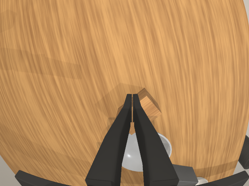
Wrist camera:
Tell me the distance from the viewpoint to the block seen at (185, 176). Around 263 millimeters
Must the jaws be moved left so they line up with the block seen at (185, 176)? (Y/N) N
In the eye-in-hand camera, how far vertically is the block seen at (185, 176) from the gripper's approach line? 217 millimeters down
